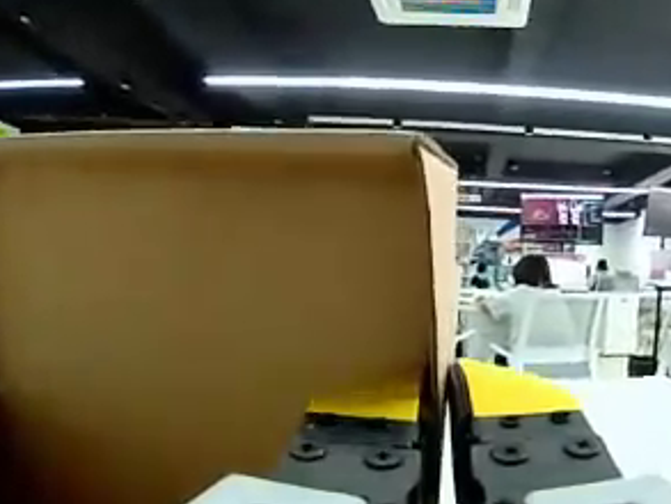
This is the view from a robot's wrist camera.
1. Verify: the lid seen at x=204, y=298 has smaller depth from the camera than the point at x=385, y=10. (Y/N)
Y.
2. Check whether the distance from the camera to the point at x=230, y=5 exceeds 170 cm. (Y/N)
Y.
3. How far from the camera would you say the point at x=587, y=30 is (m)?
2.932 m.
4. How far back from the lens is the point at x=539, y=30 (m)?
3.049 m.
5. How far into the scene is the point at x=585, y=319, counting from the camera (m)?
2.350 m.
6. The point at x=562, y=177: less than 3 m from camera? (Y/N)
N.
